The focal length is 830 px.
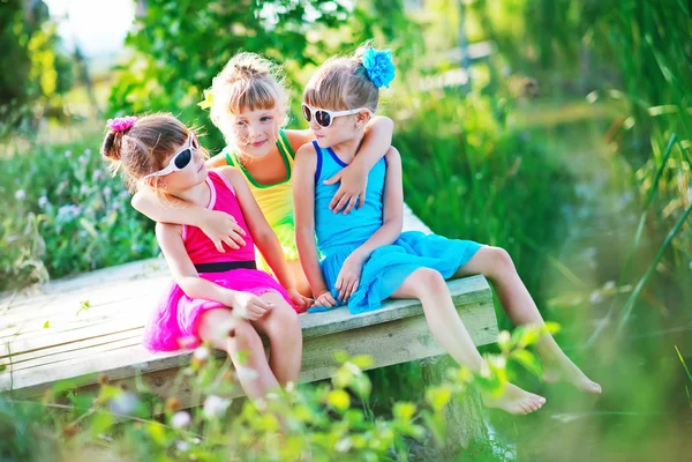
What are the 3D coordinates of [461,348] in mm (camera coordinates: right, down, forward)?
(320, 323, 2291)

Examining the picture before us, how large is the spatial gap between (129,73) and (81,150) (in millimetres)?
639

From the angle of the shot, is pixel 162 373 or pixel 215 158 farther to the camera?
pixel 215 158

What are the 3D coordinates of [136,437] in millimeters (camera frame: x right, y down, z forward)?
(-389, 382, 1542)

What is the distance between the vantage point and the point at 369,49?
266 cm

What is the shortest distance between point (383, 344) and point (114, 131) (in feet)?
3.38

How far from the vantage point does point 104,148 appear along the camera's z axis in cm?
252

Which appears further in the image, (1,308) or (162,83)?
(162,83)

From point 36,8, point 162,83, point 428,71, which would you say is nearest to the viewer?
point 162,83

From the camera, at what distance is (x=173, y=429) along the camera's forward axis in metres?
1.74

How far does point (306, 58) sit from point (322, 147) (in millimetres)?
1993

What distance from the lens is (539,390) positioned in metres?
3.04

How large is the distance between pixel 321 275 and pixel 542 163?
3.02m

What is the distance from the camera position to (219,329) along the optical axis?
7.49 feet

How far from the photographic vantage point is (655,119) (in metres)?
3.84

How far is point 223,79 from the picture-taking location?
272 centimetres

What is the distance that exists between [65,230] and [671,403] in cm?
300

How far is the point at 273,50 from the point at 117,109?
954 millimetres

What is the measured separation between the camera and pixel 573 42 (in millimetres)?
8164

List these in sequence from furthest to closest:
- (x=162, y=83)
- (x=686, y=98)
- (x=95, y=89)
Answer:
1. (x=95, y=89)
2. (x=162, y=83)
3. (x=686, y=98)

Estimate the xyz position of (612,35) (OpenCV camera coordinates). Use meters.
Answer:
(1.31, -0.96, 4.06)

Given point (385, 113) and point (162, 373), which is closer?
point (162, 373)

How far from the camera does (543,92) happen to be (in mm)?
9477
